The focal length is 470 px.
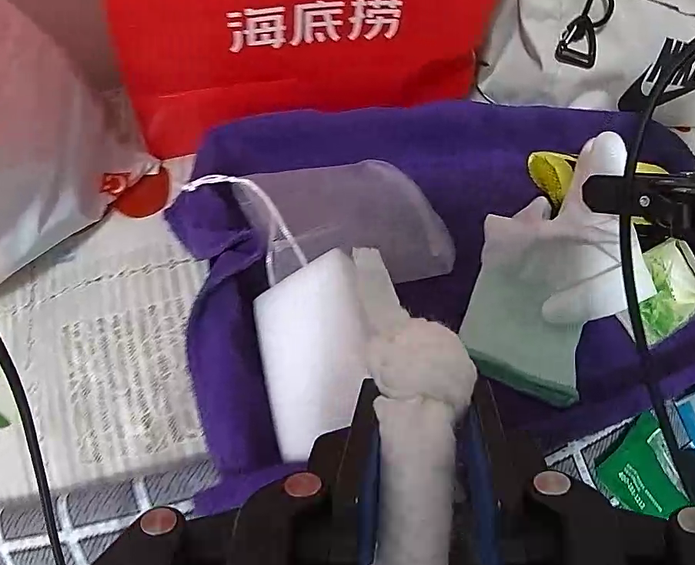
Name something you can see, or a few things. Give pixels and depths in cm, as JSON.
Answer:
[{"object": "purple towel", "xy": [486, 140], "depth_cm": 29.7}, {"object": "knotted white cloth strip", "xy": [412, 471], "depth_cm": 9.5}, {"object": "glove", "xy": [555, 255], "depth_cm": 22.9}, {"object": "green cloth", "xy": [520, 348], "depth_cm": 22.9}, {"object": "white sponge block", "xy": [301, 348], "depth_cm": 18.9}]

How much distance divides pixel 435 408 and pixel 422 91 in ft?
0.810

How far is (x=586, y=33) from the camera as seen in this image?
269 millimetres

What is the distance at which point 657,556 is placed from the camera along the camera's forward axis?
0.057 meters

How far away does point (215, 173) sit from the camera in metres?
0.248

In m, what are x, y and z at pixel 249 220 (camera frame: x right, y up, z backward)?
(-0.048, 0.029, -0.224)

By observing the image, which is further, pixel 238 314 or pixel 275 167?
pixel 275 167

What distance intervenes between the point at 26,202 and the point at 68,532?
0.160 meters

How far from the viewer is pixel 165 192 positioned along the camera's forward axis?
0.918 ft

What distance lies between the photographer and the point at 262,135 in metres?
0.265

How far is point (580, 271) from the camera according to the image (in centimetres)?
22.5

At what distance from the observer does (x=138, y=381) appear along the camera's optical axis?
226mm

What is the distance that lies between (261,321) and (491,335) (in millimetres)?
114

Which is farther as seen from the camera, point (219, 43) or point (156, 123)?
point (156, 123)

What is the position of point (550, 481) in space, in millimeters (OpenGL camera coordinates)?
(35, -36, -74)

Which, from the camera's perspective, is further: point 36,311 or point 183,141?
point 183,141

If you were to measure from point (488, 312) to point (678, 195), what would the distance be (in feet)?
0.404

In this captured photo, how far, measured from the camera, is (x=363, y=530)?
75mm
